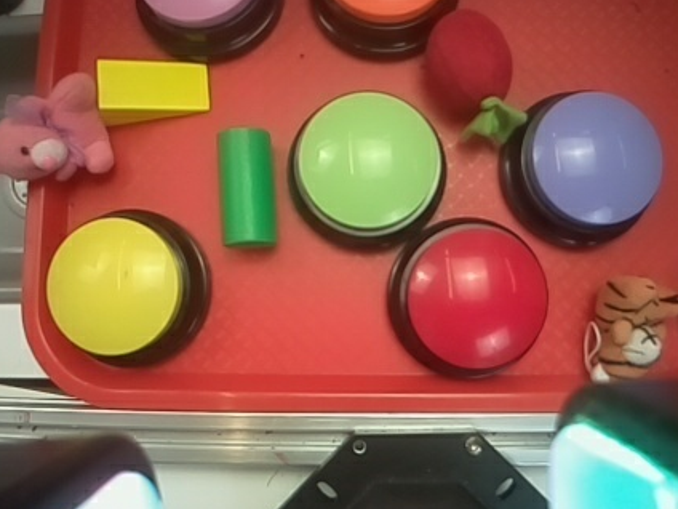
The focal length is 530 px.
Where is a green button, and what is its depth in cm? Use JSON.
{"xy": [368, 156], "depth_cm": 27.5}
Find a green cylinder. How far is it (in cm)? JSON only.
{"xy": [243, 148], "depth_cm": 28.3}
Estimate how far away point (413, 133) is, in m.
0.28
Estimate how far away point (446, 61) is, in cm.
28.0
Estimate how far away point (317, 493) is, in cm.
27.6
